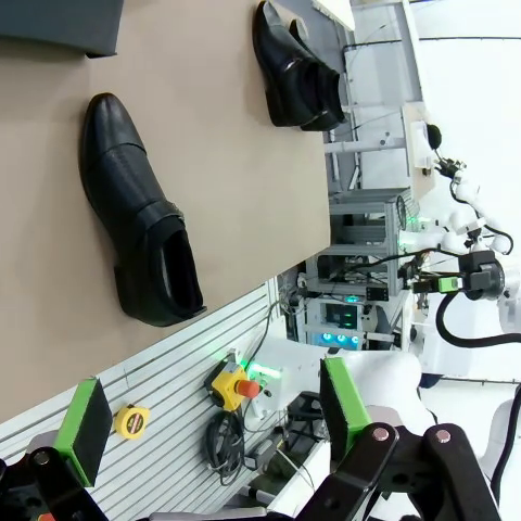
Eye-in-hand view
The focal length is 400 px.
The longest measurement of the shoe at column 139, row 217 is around 0.267 m.
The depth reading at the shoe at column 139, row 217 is 0.397 m.
